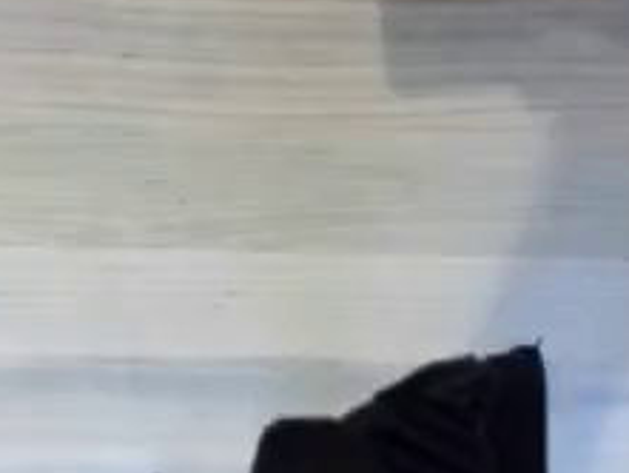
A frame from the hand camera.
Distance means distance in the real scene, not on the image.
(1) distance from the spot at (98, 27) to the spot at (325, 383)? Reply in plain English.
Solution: The direct distance between the spot at (98, 27) and the spot at (325, 383) works out to 13.9 centimeters.
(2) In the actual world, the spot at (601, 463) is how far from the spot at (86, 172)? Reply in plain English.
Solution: The spot at (601, 463) and the spot at (86, 172) sit about 20.4 centimeters from each other.
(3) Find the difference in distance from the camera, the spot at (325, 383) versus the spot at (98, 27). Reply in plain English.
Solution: Relative to the spot at (98, 27), the spot at (325, 383) is further back by 6.8 centimeters.
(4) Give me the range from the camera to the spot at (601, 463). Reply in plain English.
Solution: As far as I can tell, the spot at (601, 463) is 37.1 centimeters from the camera.
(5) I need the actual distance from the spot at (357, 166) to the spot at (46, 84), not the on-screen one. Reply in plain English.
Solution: The Euclidean distance from the spot at (357, 166) to the spot at (46, 84) measures 8.6 centimeters.
